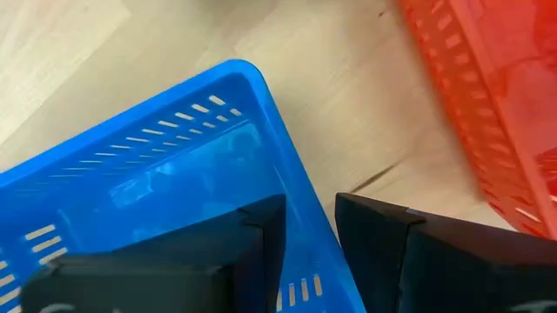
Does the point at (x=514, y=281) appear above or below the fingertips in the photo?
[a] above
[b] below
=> [b] below
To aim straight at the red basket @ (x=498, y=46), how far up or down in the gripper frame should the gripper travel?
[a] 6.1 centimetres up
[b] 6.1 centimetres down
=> [a] 6.1 centimetres up
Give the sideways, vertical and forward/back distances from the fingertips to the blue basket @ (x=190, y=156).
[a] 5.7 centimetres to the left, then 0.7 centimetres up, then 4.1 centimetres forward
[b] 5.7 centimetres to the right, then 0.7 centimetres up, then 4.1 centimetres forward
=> [a] 5.7 centimetres to the left, then 0.7 centimetres up, then 4.1 centimetres forward
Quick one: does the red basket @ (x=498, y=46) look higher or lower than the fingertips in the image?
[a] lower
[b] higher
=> [b] higher
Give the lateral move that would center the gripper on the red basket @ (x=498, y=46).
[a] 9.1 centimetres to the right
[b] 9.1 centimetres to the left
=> [a] 9.1 centimetres to the right
